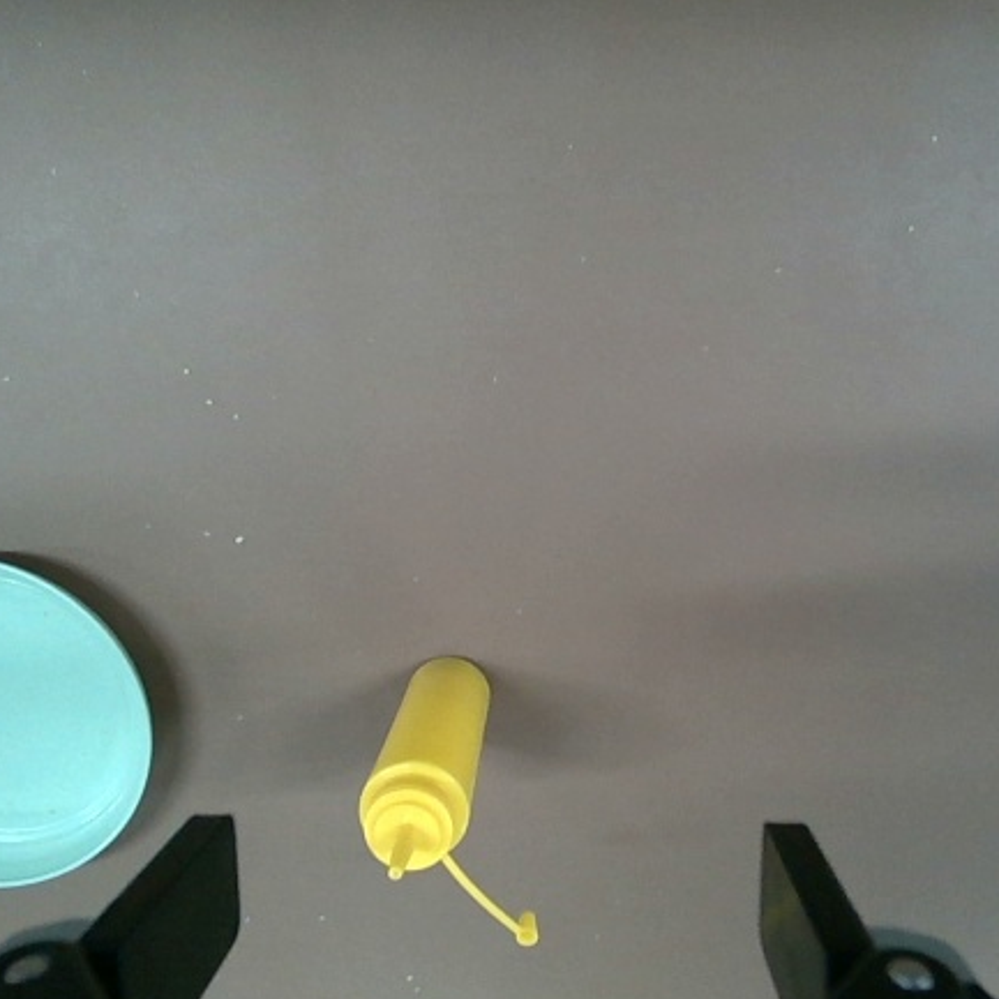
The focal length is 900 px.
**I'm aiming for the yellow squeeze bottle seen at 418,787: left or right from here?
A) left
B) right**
A)

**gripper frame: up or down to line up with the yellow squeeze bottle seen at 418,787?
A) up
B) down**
B)

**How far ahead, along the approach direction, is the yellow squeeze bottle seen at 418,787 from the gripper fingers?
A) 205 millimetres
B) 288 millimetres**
A)

